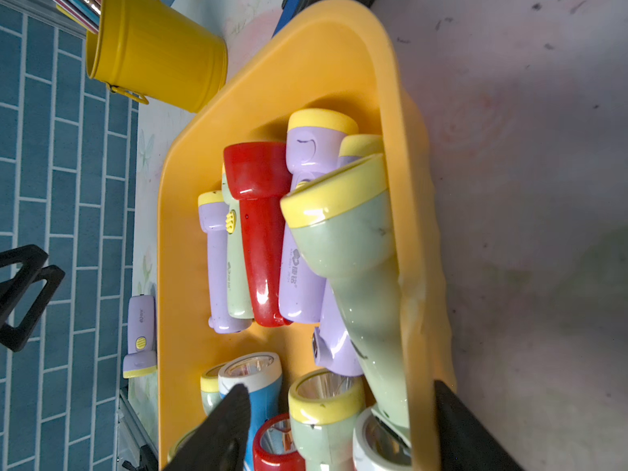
lateral move to align with the red flashlight located at <258, 174>: Left by 1.9 in
camera depth of the red flashlight located at <258, 174>: 6.8 in
